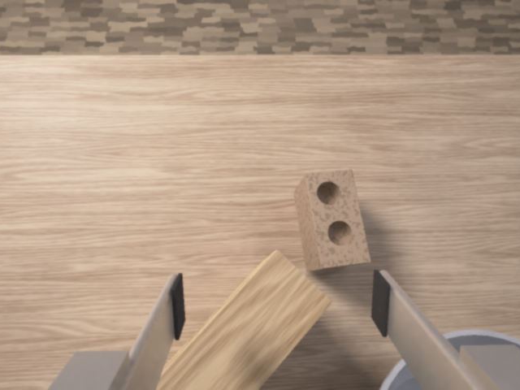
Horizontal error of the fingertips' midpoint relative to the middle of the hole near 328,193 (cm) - 9 cm
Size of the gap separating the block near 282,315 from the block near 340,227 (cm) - 2 cm
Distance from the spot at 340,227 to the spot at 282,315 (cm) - 12 cm
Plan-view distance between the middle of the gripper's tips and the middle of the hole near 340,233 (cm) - 8 cm
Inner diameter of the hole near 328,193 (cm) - 2 cm
